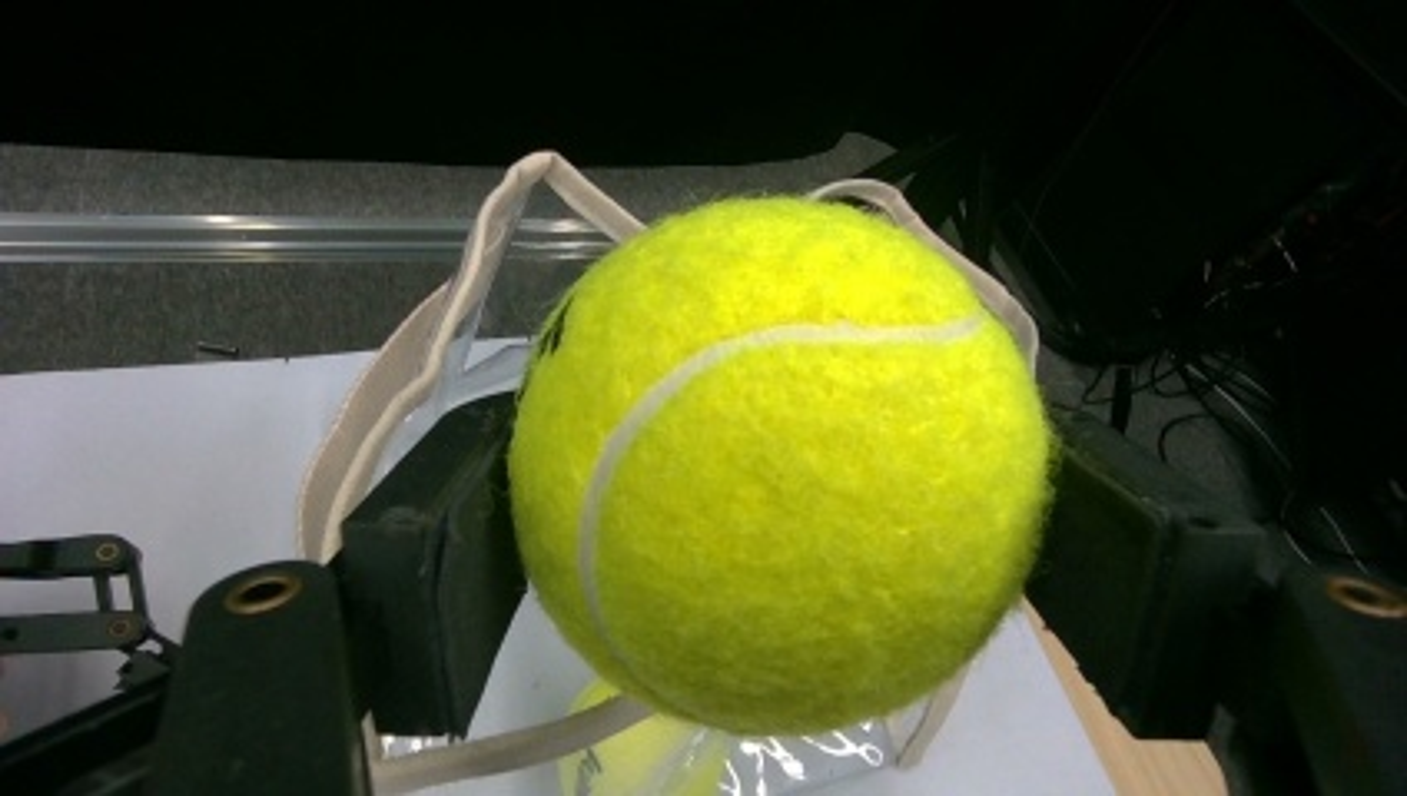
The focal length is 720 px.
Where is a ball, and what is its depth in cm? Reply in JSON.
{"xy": [781, 465], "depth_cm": 6.8}
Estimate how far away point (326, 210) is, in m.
1.21
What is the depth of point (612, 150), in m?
1.32
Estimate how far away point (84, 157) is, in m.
1.13
